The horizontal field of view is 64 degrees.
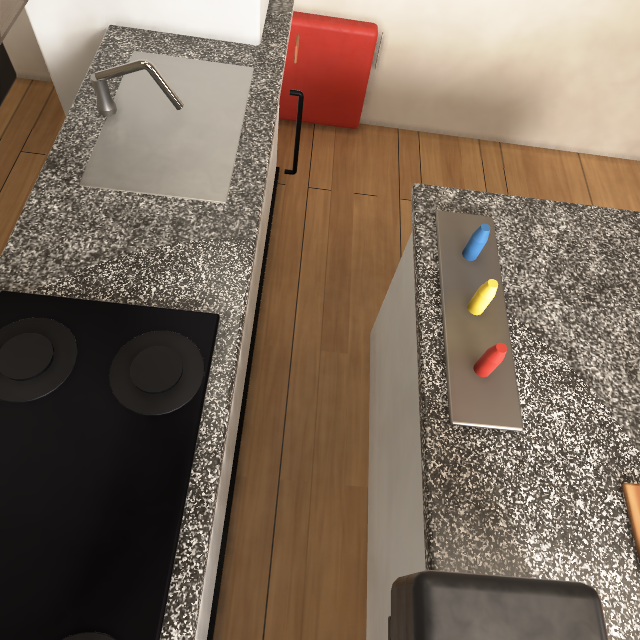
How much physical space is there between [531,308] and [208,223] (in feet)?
3.09

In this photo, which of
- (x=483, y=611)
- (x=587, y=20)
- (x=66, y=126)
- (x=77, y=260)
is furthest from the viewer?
(x=587, y=20)

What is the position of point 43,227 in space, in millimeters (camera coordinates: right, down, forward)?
(-762, -255, 1411)

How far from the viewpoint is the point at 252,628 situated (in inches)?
70.45

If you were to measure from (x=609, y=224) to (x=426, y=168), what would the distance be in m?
1.57

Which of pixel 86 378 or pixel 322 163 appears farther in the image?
pixel 322 163

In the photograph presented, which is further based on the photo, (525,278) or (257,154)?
(257,154)

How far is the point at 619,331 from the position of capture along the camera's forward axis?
140.6 cm

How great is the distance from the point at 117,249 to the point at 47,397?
44.5cm

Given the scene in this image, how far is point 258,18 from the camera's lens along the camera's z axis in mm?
1841

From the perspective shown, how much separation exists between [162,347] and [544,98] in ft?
9.01

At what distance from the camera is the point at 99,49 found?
5.950 feet

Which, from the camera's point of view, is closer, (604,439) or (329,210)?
(604,439)

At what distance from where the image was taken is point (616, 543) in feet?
3.68

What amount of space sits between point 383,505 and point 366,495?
0.35 meters

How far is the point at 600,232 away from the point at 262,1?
1418mm

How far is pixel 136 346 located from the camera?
4.065 ft

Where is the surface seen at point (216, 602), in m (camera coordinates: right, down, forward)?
(-0.360, 0.983, 1.782)

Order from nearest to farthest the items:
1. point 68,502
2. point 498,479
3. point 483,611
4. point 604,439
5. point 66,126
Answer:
point 483,611, point 68,502, point 498,479, point 604,439, point 66,126

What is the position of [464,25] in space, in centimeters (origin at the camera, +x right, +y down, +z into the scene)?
(74.0, -150.8, 262.1)

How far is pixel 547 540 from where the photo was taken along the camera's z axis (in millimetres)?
1108

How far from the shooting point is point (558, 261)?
4.948 ft

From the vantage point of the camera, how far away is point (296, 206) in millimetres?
2779
